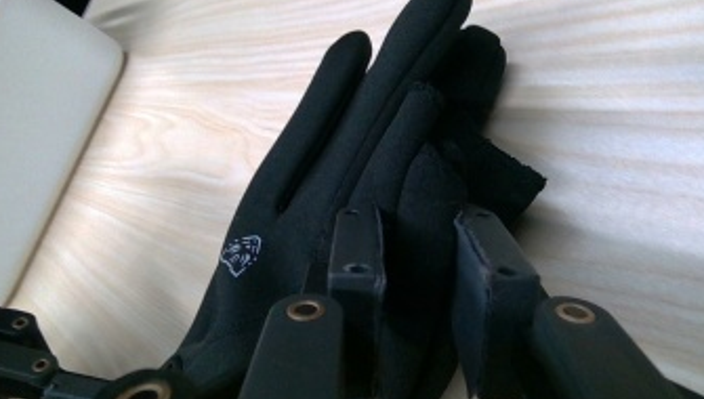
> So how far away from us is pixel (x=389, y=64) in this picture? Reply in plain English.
From the lens, pixel (x=389, y=64) is about 11.8 centimeters away.
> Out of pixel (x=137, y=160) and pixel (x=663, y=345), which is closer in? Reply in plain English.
Of pixel (x=137, y=160) and pixel (x=663, y=345), nearest the camera position is pixel (x=663, y=345).
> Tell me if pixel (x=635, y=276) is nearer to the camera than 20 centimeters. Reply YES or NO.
YES
